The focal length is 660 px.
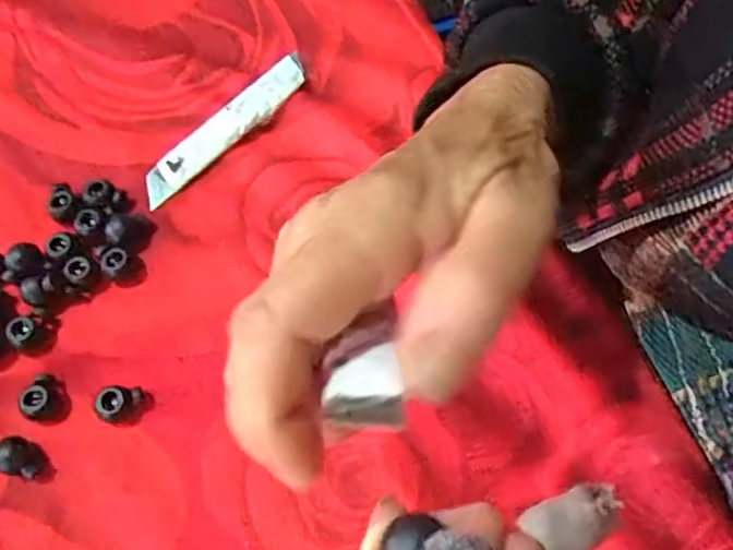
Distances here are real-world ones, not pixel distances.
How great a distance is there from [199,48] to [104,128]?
69mm

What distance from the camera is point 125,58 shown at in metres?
0.35

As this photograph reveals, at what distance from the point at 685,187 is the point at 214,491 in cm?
20.8

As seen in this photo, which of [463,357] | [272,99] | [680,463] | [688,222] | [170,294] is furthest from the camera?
[272,99]

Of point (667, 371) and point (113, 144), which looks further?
point (113, 144)

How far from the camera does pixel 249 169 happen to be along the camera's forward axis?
0.32m

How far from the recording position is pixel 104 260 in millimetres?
295

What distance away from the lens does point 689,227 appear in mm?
217

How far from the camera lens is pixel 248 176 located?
12.54 inches

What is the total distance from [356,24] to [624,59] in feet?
0.55

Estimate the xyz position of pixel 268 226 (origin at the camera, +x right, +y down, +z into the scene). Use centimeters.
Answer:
(-4.6, -2.3, 31.0)

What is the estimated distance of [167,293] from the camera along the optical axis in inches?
11.69

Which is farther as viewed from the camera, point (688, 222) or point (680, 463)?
point (680, 463)

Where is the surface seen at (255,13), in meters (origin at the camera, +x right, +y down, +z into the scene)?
(-0.060, -0.143, 0.362)

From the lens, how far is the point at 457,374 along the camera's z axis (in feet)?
0.47

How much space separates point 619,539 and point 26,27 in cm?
37.8

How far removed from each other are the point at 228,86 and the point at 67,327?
141 mm

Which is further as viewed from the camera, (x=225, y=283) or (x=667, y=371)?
(x=225, y=283)

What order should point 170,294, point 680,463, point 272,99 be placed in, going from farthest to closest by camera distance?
1. point 272,99
2. point 170,294
3. point 680,463

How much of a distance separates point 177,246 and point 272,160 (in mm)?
61

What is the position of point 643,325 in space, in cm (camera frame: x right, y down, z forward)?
(11.9, 2.2, 28.4)

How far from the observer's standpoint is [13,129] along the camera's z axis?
33.9cm

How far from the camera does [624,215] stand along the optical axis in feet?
0.80
